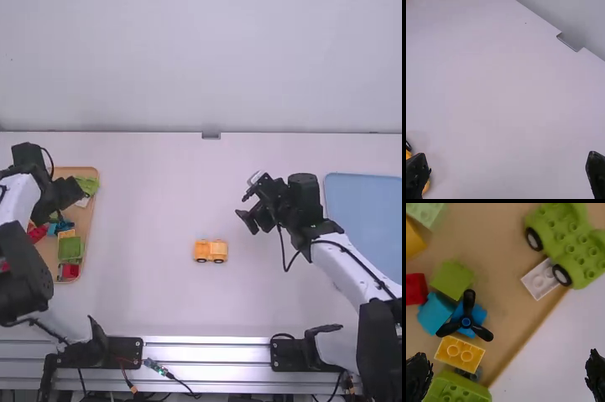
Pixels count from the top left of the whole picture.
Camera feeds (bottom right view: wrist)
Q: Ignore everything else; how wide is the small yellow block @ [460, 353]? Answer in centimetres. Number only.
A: 3.0
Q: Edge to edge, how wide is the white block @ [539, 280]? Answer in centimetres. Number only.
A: 3.5
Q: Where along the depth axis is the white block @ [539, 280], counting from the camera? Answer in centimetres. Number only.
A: 18.6
